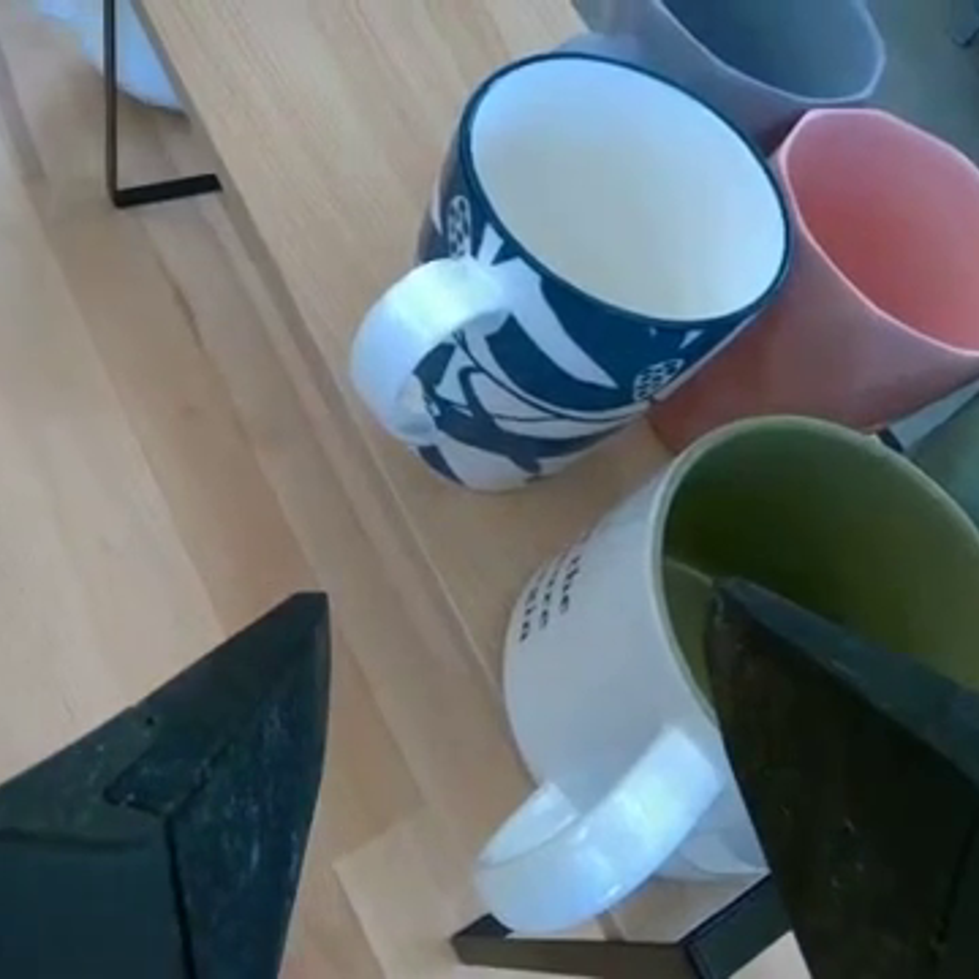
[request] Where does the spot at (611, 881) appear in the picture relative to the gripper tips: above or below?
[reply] below
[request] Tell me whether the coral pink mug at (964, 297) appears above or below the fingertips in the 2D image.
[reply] above
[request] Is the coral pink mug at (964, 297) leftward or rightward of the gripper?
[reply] right
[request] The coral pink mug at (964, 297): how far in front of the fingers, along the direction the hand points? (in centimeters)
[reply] 16.2cm
